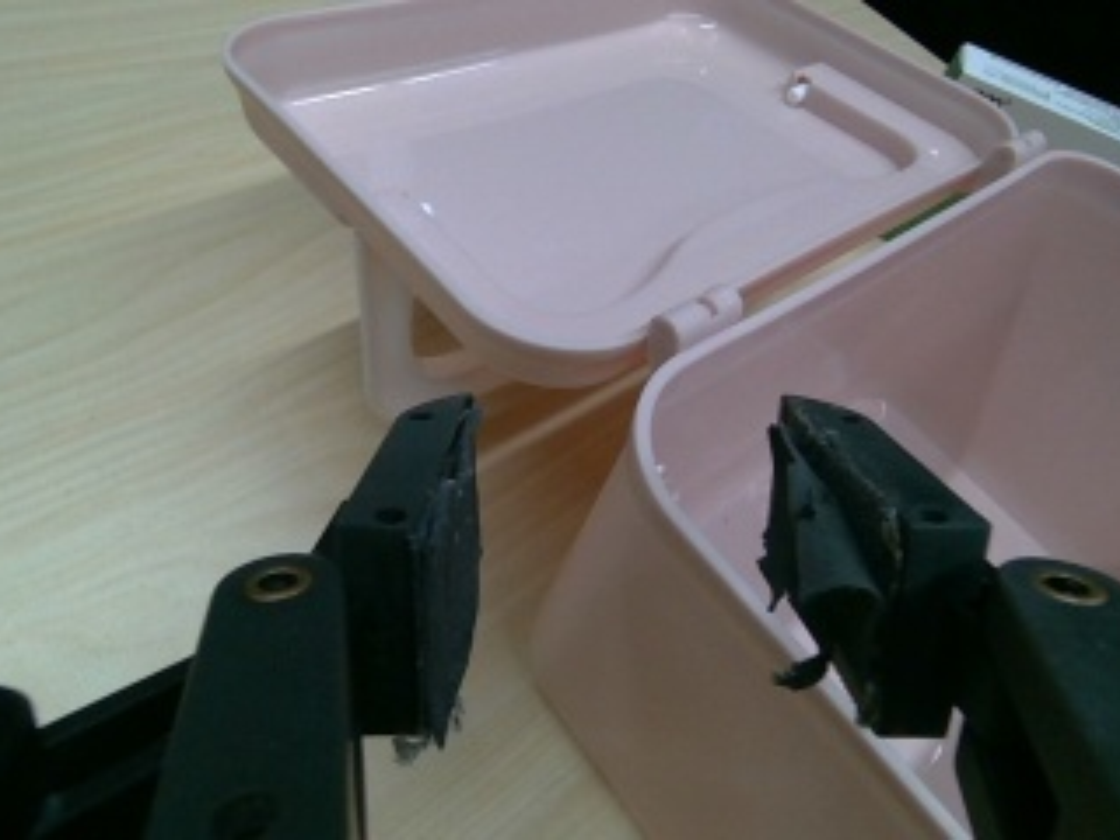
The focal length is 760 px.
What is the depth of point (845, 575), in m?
0.08
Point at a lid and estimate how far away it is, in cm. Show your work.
Location: (593, 162)
Edges: (316, 192), (950, 192)
Size in pixels = 950 - 316 = 634 px
Actual size ≈ 18.3 cm
Distance = focal length * actual size / size in pixels = 760 * 18.3 / 634 = 21.9 cm
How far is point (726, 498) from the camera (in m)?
0.29
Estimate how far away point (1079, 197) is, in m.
0.24
